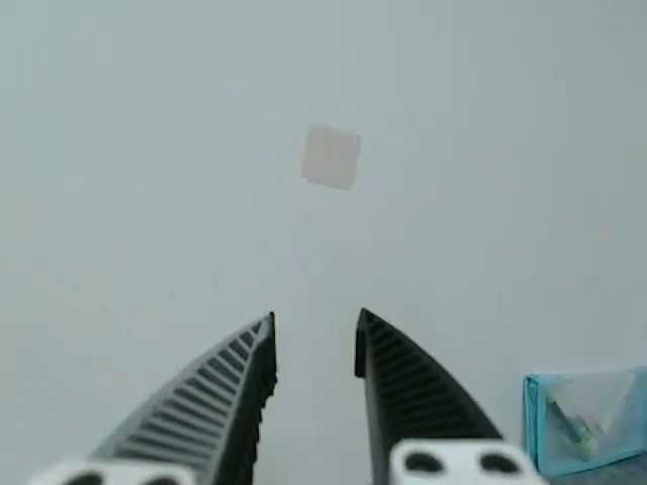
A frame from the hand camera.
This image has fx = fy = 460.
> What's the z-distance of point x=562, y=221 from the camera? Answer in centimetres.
55.3
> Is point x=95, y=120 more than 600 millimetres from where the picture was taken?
No.
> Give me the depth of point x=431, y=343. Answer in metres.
0.509
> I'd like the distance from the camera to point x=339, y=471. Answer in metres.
0.488
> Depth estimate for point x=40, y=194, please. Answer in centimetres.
36.3
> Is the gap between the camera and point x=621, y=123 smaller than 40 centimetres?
No.
